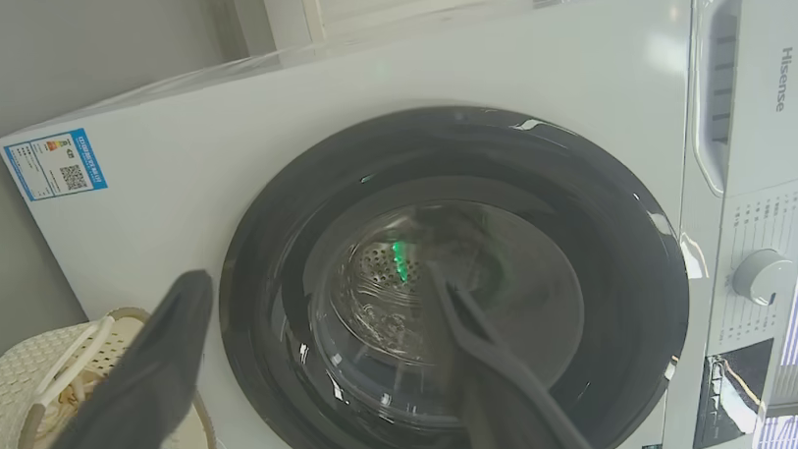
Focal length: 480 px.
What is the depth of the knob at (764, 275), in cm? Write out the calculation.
Real size ≈ 5.4 cm
Edges: (752, 300), (777, 252)
Size in pixels = √((777 − 752)² + (300 − 252)²) = 54 px
Distance from the camera = focal length × real size ÷ size in pixels = 480 × 5.4 ÷ 54 = 48.0 cm
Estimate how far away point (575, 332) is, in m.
0.524
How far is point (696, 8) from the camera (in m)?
0.390
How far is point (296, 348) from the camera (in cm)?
56.1
